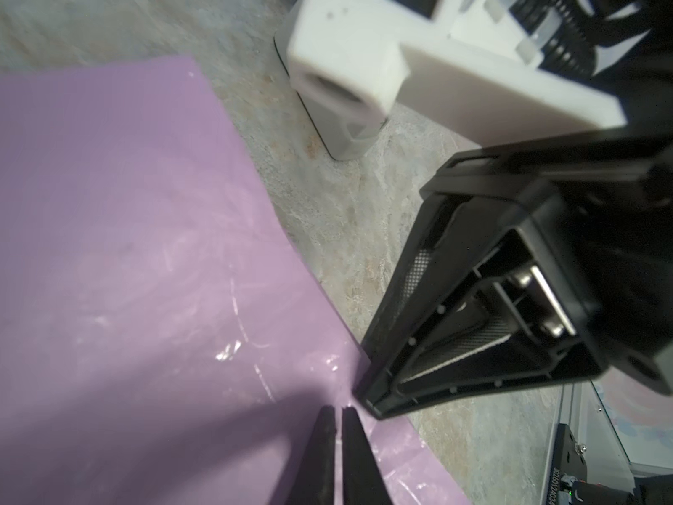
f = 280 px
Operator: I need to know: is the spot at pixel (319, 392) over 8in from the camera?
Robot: no
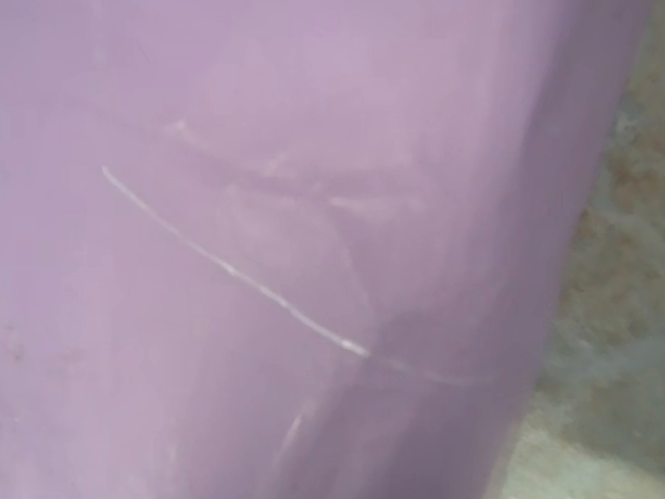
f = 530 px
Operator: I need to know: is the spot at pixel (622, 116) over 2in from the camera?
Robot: yes
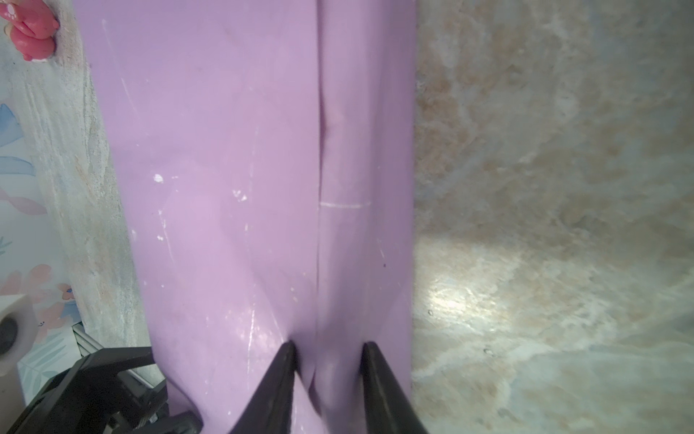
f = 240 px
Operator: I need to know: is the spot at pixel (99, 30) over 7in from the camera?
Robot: no
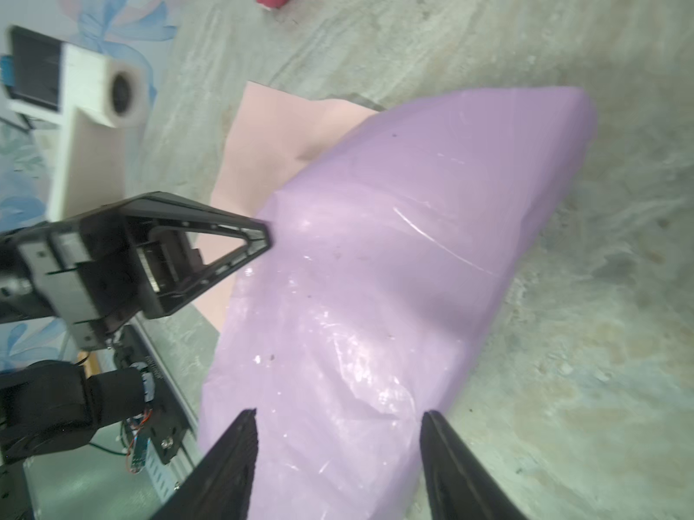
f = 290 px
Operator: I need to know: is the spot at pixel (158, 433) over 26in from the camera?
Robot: no
